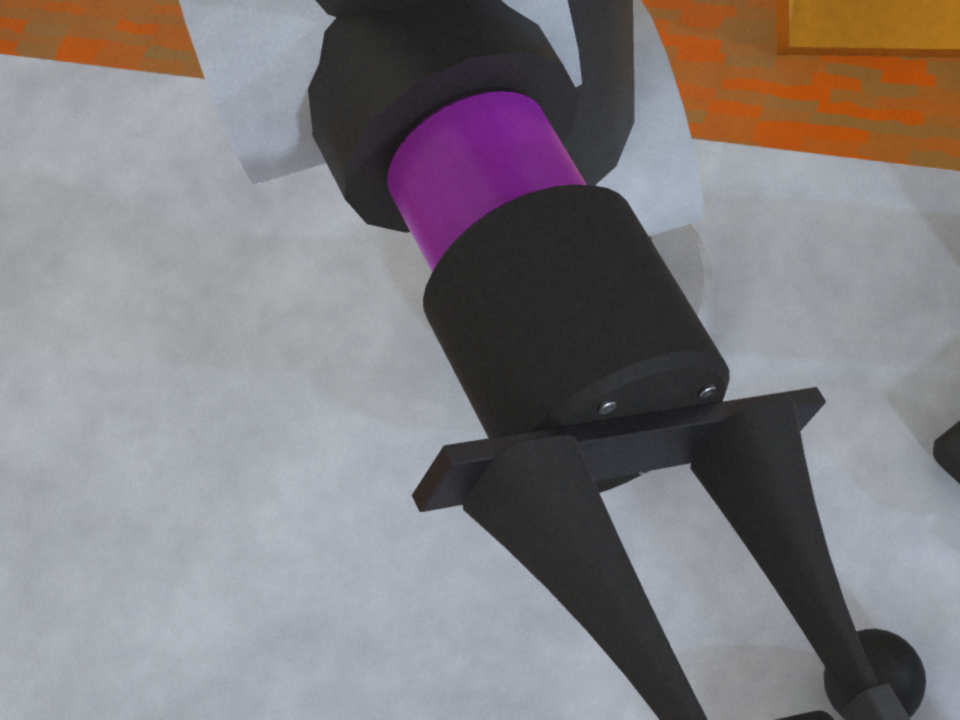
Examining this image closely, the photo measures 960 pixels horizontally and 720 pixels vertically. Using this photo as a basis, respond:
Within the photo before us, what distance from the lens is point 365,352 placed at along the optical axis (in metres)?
0.87

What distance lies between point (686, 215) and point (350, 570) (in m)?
0.24

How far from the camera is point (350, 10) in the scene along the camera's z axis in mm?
488

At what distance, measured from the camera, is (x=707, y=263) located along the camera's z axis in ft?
2.71

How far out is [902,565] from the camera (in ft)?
2.52

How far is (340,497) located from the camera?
0.83 m

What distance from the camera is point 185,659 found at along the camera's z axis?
0.80 metres

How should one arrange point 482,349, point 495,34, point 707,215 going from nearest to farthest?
point 482,349 → point 495,34 → point 707,215

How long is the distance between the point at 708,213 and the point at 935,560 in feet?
0.72

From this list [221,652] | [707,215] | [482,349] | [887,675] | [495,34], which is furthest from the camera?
[707,215]

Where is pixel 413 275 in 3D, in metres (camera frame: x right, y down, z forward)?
(-0.035, -0.044, 0.891)

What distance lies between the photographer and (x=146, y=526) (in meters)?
0.84

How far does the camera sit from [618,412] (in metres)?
0.44

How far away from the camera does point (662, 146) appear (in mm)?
689

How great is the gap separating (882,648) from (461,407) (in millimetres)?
244

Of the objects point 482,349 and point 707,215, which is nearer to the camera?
point 482,349

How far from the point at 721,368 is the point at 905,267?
1.393 ft

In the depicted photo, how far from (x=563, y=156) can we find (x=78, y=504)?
0.46 m

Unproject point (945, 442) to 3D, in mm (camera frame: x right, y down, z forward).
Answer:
(211, 37, 772)

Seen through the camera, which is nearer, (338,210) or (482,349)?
(482,349)

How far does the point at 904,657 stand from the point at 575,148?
0.840ft

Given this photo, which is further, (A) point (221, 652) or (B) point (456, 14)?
(A) point (221, 652)

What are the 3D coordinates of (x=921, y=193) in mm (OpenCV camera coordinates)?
(224, -85, 865)
